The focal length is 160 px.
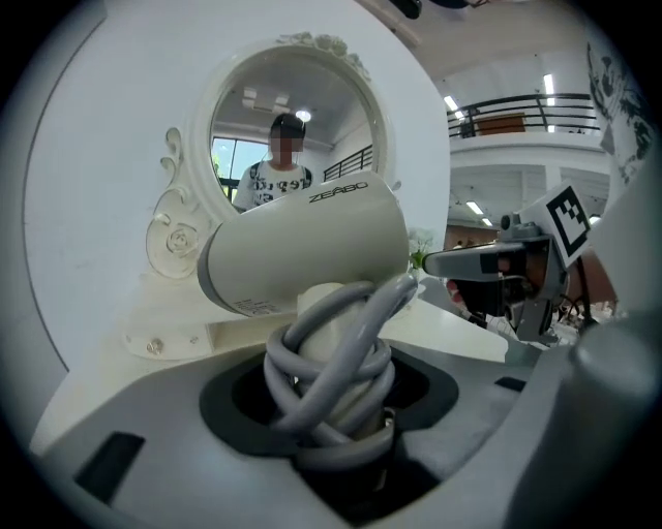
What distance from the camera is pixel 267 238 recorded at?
0.325 feet

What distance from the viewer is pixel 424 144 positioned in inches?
21.07

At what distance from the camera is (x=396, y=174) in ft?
1.511

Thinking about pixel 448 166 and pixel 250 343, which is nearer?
pixel 250 343

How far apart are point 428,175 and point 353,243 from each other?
774 millimetres

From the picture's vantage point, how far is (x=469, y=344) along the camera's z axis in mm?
327

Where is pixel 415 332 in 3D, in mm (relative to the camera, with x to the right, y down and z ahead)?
(230, 186, 379)

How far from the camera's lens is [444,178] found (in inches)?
27.98

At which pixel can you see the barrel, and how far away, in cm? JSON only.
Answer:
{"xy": [309, 248], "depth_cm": 9.5}

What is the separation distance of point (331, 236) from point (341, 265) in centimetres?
1.9

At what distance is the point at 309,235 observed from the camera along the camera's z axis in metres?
0.095

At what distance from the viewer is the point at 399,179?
0.473 meters

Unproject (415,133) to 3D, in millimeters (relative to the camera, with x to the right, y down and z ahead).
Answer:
(346, -540, 485)

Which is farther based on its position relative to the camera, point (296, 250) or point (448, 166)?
point (448, 166)

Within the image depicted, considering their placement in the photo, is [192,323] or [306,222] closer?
[306,222]

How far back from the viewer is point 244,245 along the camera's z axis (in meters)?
0.102

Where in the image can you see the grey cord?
(332, 355)

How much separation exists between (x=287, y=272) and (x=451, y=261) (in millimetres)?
152

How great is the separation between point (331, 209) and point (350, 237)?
0.022m
